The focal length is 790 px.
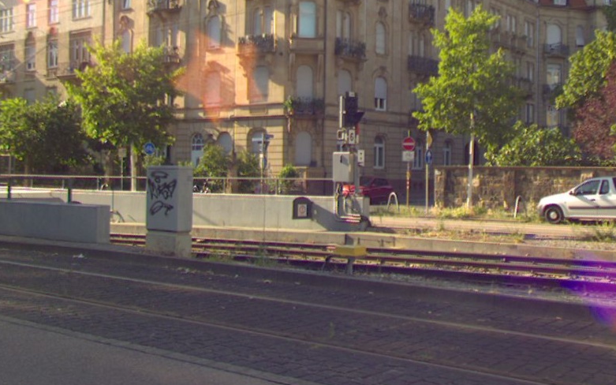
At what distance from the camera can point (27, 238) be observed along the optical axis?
1438 cm

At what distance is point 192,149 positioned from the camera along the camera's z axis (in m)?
51.4

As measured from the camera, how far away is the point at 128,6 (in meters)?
55.3

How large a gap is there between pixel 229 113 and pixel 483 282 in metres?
37.8

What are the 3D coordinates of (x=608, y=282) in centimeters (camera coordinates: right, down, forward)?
(473, 137, 1247)

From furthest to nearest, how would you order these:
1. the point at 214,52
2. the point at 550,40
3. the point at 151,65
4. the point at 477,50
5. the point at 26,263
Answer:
the point at 550,40
the point at 214,52
the point at 151,65
the point at 477,50
the point at 26,263

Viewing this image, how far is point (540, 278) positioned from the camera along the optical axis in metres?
11.9

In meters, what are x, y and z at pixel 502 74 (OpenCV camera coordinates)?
(6.82, -4.04, 27.47)

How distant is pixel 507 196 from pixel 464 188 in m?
1.95

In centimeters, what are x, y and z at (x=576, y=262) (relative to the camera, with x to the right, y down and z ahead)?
(495, 124, 1461)

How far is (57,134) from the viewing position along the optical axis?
165 feet

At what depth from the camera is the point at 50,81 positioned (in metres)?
61.0

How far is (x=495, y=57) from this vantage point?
29586mm

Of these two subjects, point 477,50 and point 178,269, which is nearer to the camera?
point 178,269

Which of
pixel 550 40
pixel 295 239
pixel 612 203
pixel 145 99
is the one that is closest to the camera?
pixel 295 239

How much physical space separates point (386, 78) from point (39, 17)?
28978 millimetres

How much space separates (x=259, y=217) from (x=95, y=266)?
1006 cm

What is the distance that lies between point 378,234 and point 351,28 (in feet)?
105

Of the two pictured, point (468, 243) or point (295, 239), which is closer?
point (468, 243)

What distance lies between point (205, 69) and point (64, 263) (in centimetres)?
3928

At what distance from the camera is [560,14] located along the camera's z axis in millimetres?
71476

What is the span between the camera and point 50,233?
1418 centimetres

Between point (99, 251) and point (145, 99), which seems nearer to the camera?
point (99, 251)
